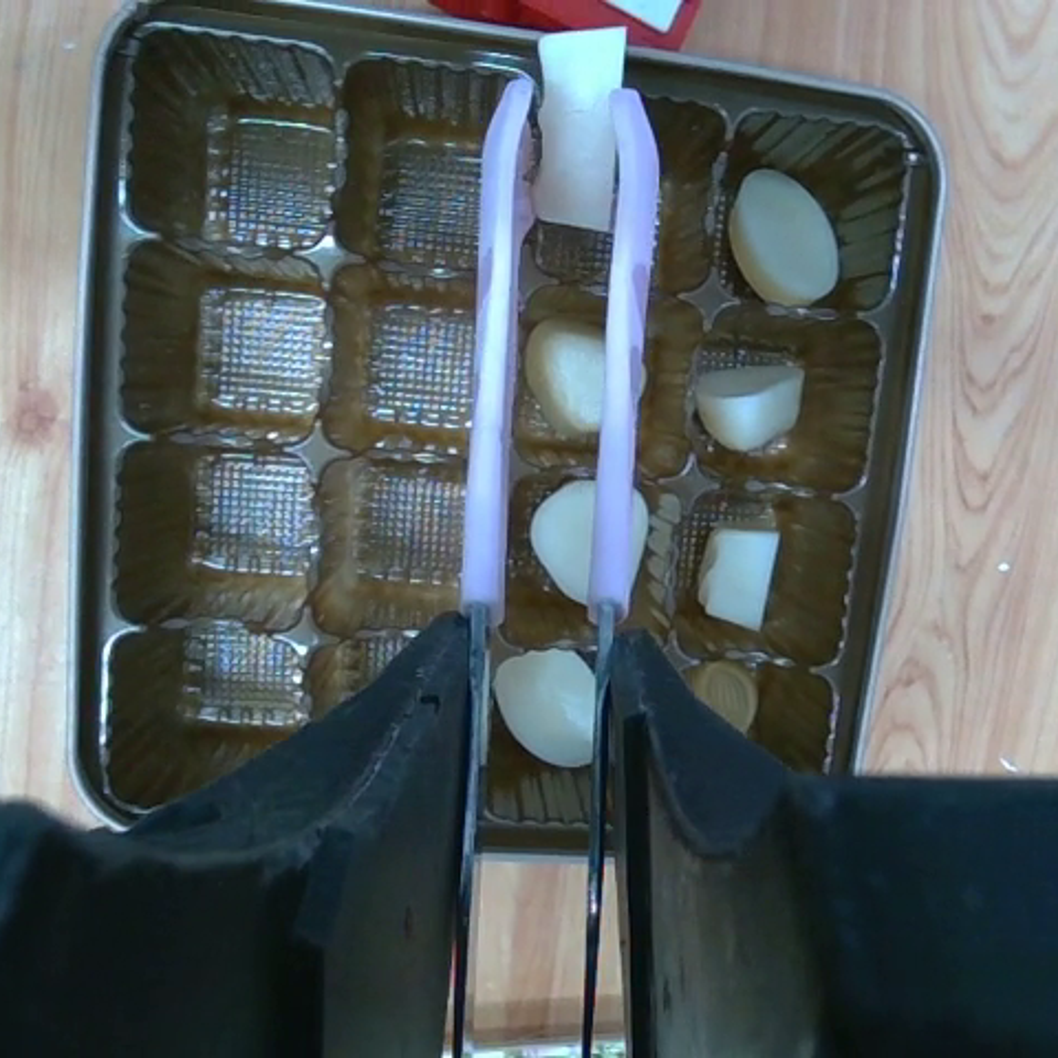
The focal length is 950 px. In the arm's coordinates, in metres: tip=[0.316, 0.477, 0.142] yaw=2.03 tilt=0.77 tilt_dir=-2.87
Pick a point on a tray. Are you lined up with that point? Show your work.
Tray: pixel (294, 115)
Where the gripper would land if lowered straight down: (494, 548)
Offset right in the image ≈ -0.047 m
Offset up in the image ≈ 0.109 m
Image right, in the arm's axes = (cos(yaw), sin(yaw)) = (cos(2.03), sin(2.03)) = (-0.443, 0.896)
Image up, in the arm's axes = (-sin(yaw), cos(yaw)) = (-0.896, -0.443)
Move = offset right × image right + offset up × image up = -0.047 × (-0.443, 0.896) + 0.109 × (-0.896, -0.443) = (-0.077, -0.090) m
Goal = tip + move = (0.316, 0.477) + (-0.077, -0.090) = (0.239, 0.387) m
Length of the move = √((-0.077)² + (-0.090)²) = 0.118 m
Lined up (within 0.02 m)? 0.118 ≥ 0.02, so no
